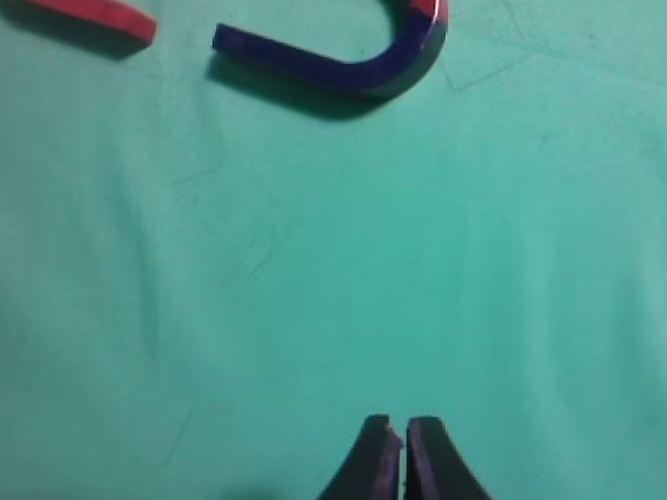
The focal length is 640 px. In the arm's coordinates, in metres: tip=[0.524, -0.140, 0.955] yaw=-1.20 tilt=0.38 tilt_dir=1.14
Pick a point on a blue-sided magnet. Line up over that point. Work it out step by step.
Blue-sided magnet: at (353, 76)
Spot straight below the gripper: (484, 278)
Gap right in the picture ~ -0.053 m
Gap up in the picture ~ 0.081 m
Picture right, in the arm's axes = (cos(yaw), sin(yaw)) = (cos(-1.20), sin(-1.20)) = (0.362, -0.932)
Picture up, in the arm's axes = (-sin(yaw), cos(yaw)) = (0.932, 0.362)
Move = gap right * picture right + gap up * picture up = -0.053 * (0.362, -0.932) + 0.081 * (0.932, 0.362) = (0.056, 0.079) m
Target = tip + move = (0.524, -0.140) + (0.056, 0.079) = (0.580, -0.061) m
Length of the move = sqrt(0.056**2 + 0.079**2) = 0.097 m
Already lined up (within 0.02 m)? 0.097 >= 0.02, so no
